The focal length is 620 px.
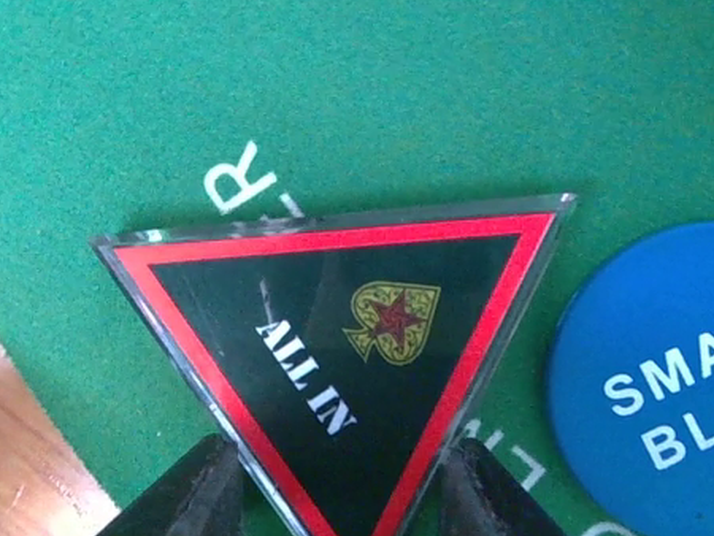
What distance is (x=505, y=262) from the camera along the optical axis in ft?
0.284

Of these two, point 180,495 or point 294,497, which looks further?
point 294,497

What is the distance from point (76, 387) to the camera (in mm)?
100

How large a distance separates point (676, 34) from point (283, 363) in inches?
2.98

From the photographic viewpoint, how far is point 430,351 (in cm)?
8.9

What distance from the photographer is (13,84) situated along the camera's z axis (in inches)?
3.78

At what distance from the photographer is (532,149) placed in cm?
9.4

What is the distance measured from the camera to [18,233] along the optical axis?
9.8cm

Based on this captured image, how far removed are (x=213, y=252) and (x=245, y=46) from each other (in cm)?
3.3

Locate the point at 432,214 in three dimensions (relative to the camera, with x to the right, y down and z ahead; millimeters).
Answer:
(10, -7, 87)

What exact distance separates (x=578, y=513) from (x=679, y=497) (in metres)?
0.015

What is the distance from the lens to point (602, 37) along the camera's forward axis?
0.092 metres

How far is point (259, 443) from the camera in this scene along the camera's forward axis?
9.1 centimetres

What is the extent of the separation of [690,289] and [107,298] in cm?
8.9

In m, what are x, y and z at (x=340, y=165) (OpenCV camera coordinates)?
(-0.003, -0.016, 0.095)

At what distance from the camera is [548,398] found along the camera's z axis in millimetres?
94

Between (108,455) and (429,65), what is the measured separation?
0.263 ft

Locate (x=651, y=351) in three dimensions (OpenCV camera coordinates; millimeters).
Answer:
(43, 12, 92)

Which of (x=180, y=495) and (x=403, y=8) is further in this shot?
(x=403, y=8)

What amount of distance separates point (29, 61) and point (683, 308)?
107 millimetres

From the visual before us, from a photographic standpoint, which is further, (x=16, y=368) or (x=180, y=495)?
(x=16, y=368)
